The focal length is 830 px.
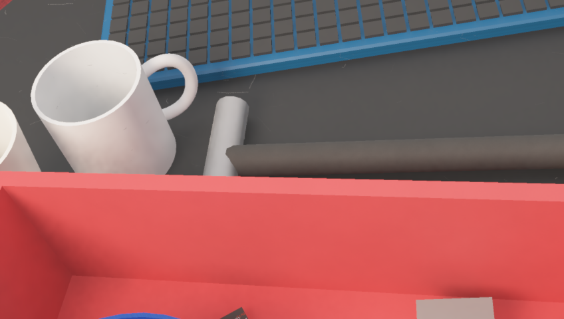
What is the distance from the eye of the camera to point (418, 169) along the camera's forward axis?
60.4cm

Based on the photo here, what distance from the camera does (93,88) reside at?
0.67 m

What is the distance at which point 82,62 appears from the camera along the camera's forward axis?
2.120ft

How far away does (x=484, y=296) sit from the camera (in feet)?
1.78

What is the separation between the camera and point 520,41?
678mm

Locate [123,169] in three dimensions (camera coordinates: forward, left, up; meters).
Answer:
(0.630, 0.121, -0.008)

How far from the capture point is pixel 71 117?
668 mm

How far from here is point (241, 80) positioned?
0.71 meters

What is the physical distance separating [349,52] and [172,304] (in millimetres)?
257

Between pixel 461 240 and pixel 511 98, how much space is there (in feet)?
0.64

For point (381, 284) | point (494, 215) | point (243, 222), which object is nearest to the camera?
point (494, 215)

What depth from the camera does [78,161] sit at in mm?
625

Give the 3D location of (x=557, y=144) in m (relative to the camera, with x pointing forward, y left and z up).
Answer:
(0.580, -0.193, 0.010)

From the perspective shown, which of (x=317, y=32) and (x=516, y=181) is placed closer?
(x=516, y=181)

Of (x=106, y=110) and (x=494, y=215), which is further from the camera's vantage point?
(x=106, y=110)

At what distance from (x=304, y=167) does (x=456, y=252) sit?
0.15 meters

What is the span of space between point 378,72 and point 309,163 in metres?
0.12
